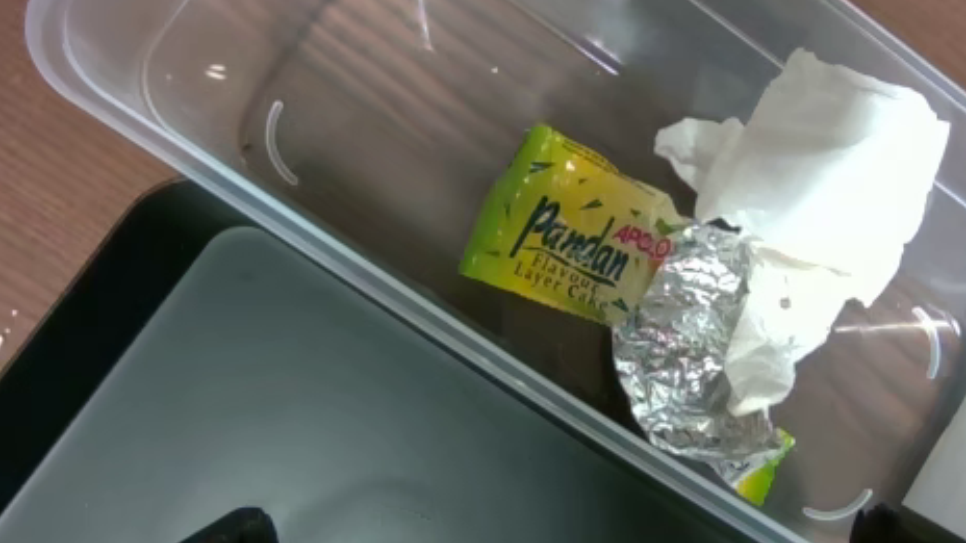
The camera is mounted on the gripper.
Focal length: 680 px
<question>I'm about to grab the yellow-green wrapper at (571, 246). How wide is it?</question>
<answer>around 6 cm</answer>
<question>Camera-to-yellow-green wrapper at (571, 246) range?</question>
<answer>around 23 cm</answer>
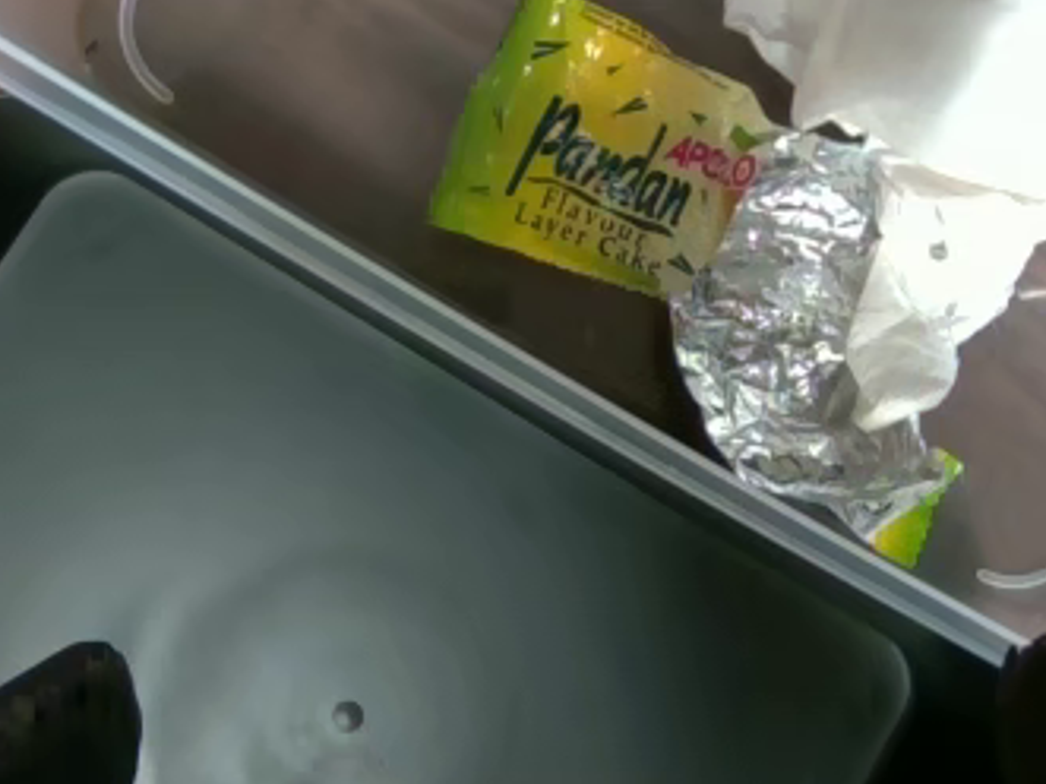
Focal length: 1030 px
<question>Camera-to-yellow-green wrapper at (598, 175) range?</question>
<answer>around 23 cm</answer>
